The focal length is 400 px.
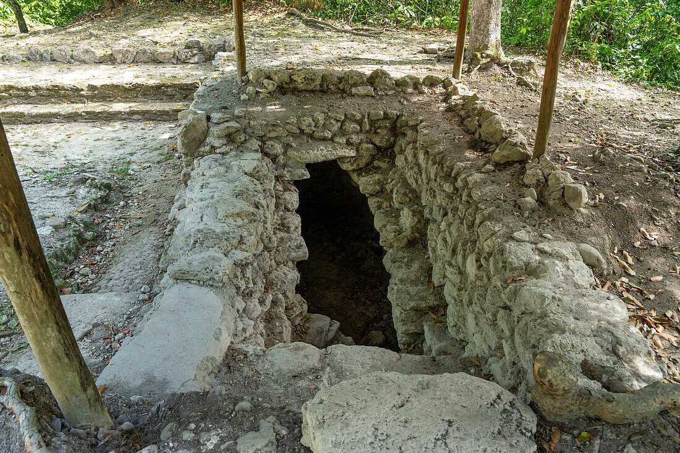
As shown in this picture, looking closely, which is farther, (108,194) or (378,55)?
(378,55)

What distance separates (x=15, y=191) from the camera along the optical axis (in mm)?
1533

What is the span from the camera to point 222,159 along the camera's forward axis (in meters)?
4.60

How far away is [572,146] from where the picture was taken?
13.4 feet

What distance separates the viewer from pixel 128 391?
7.39 ft

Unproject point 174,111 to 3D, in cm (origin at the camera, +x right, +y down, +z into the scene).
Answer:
(-315, -219, 768)

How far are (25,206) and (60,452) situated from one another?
1063mm

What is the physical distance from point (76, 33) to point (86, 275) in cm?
965

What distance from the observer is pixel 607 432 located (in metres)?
1.88

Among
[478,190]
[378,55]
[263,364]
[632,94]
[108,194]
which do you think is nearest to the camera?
[263,364]

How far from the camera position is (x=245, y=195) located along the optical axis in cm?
399

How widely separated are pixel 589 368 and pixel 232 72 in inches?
252

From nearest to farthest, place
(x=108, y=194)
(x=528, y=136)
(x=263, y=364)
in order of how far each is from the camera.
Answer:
(x=263, y=364)
(x=528, y=136)
(x=108, y=194)

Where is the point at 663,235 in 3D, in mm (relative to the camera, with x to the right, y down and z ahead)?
(2466, 71, 3074)

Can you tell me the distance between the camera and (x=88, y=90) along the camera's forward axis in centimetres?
787

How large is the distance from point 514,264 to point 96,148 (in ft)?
21.2

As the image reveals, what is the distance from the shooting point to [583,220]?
311cm

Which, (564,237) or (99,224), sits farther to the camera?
(99,224)

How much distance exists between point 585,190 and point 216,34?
9.55 meters

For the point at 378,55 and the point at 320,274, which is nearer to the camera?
the point at 320,274

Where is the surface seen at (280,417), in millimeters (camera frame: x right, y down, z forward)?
(-317, 1026, 2162)

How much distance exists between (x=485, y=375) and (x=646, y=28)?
808 cm

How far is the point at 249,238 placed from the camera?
141 inches
